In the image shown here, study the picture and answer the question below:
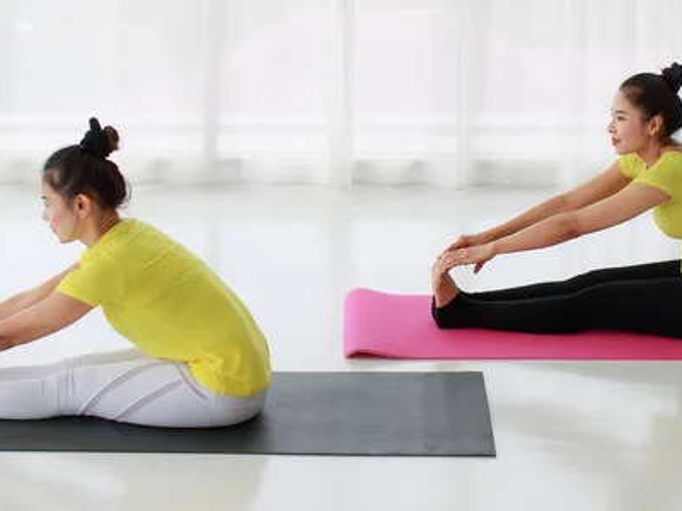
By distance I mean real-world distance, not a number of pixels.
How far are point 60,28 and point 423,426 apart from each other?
3127mm

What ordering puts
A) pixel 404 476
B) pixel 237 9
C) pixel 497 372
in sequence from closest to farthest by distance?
pixel 404 476 → pixel 497 372 → pixel 237 9

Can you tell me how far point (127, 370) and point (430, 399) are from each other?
0.68 meters

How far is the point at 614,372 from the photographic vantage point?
399cm

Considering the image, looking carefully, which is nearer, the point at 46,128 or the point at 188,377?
the point at 188,377

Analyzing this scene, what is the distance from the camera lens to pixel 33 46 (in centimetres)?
622

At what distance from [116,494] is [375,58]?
333 centimetres

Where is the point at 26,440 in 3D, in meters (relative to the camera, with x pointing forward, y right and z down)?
(3.44, -0.63, 0.37)

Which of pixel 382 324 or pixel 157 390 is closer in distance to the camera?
pixel 157 390

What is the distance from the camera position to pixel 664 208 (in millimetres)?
4186

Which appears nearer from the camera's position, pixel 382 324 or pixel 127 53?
pixel 382 324

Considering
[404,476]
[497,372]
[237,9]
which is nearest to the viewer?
[404,476]

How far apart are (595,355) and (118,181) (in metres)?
1.29

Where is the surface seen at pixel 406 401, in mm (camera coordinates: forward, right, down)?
(3743, 142, 316)

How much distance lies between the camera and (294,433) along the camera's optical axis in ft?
11.5

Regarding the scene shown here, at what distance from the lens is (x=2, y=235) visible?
5.47m

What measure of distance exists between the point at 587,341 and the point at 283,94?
2.37 meters

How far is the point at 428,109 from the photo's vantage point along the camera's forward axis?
627 cm

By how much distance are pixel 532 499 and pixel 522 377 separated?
2.67 feet

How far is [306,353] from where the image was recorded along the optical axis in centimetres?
415

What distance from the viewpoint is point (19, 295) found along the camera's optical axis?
3696 millimetres

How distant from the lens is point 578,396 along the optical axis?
381 centimetres

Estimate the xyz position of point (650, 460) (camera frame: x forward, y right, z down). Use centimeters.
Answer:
(338, 60, 40)
